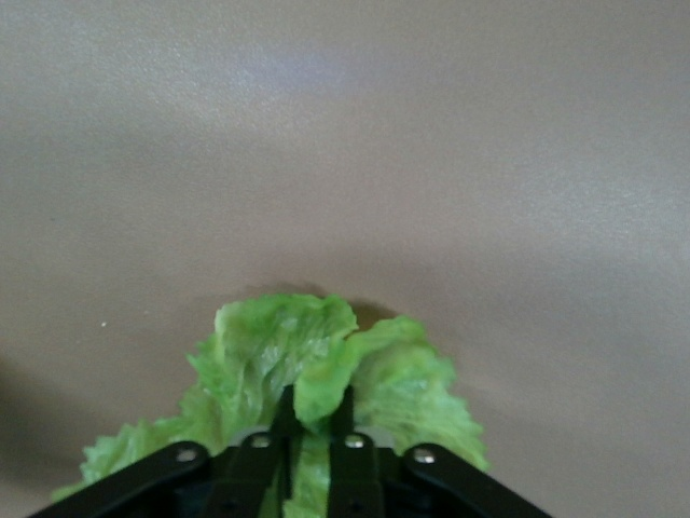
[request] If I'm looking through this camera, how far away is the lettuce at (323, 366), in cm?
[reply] 13.0 centimeters
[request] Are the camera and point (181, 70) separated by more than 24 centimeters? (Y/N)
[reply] N
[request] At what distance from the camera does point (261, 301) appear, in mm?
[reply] 140 millimeters
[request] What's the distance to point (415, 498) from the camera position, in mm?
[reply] 105 millimeters
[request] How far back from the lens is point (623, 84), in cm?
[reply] 13.5 centimeters
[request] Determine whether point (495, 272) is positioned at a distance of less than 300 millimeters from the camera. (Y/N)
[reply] Y
